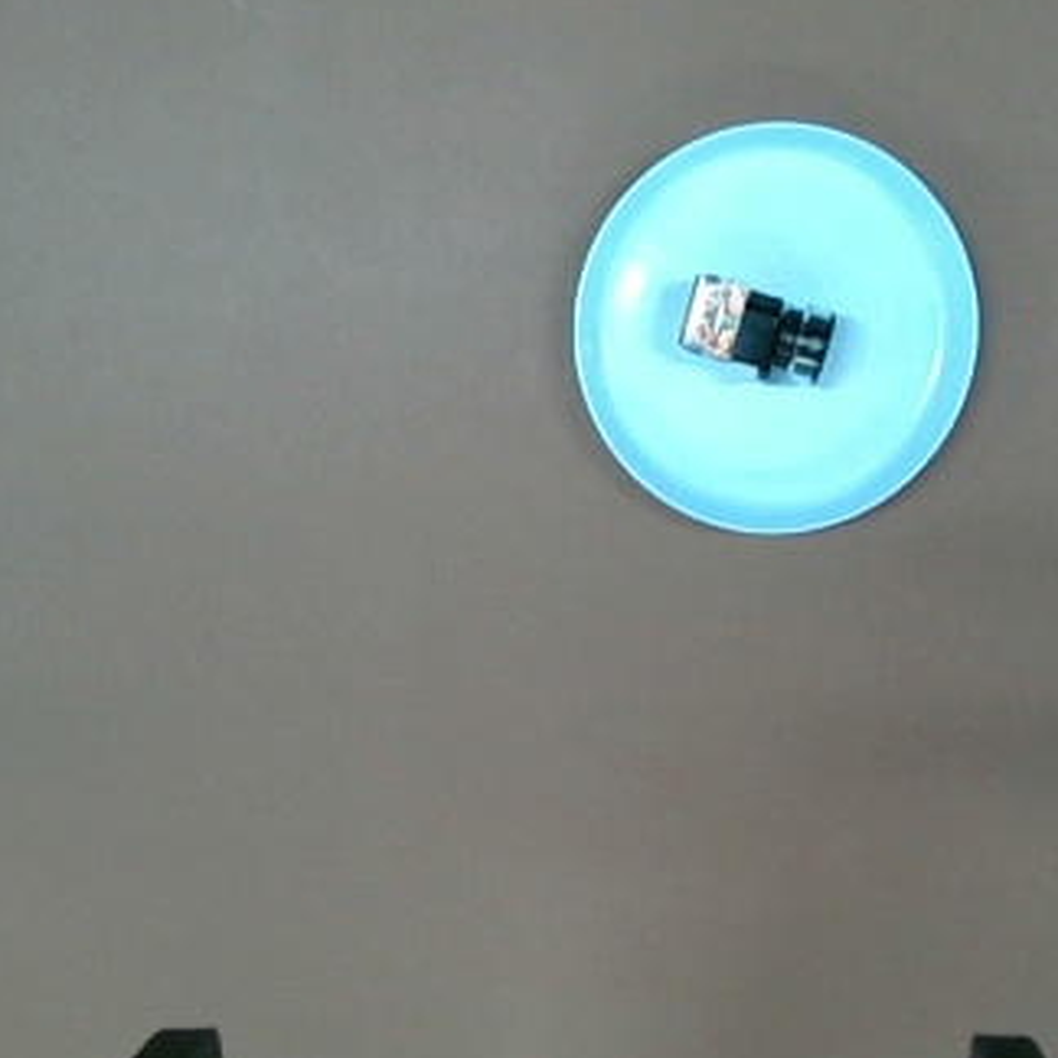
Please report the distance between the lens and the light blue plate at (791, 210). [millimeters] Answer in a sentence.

Looking through the camera, the light blue plate at (791, 210) is about 581 mm away.

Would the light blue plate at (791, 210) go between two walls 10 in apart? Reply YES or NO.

YES

